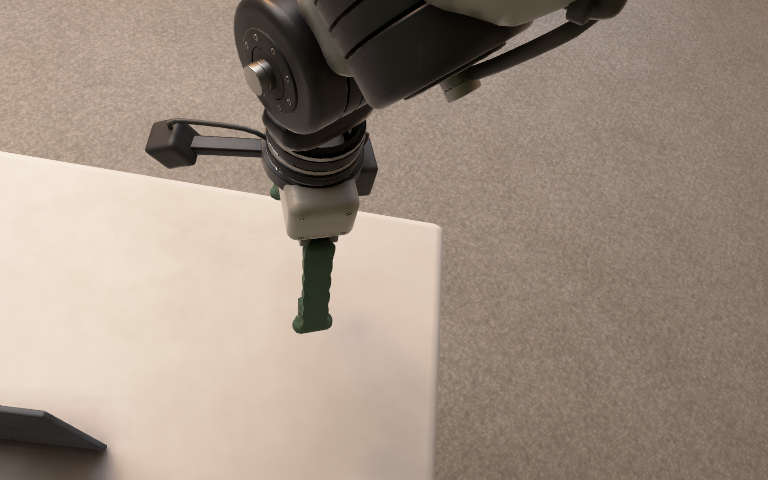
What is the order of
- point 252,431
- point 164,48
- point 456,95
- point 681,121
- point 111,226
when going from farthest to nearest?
1. point 681,121
2. point 164,48
3. point 111,226
4. point 252,431
5. point 456,95

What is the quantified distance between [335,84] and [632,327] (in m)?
1.452

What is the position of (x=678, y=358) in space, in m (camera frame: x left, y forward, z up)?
(-0.807, 1.453, -0.325)

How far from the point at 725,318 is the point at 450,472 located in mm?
957

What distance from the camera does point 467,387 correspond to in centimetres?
131.2

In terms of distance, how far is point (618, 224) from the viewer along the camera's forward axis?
164.9cm

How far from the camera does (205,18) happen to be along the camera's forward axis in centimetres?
178.3

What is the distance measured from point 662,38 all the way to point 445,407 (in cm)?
181.5

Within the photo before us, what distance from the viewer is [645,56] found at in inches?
82.39

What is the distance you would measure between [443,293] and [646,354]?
0.579 m

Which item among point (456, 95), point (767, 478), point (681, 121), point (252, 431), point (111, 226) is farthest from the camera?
point (681, 121)

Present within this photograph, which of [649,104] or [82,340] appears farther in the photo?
[649,104]

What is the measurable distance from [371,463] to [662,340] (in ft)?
4.072

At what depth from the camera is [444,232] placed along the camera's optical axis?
1525 mm

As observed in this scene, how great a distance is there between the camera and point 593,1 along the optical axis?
0.169 m

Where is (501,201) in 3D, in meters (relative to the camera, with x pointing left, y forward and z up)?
(-0.358, 1.616, 0.117)

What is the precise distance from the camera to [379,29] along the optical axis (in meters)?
0.191

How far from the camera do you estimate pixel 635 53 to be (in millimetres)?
2091

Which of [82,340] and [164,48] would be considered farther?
[164,48]

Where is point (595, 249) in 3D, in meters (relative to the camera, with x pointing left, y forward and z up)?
(-0.633, 1.587, -0.028)

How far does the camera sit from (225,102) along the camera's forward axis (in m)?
1.622

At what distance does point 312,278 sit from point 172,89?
1423 millimetres

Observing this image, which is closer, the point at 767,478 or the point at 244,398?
the point at 244,398
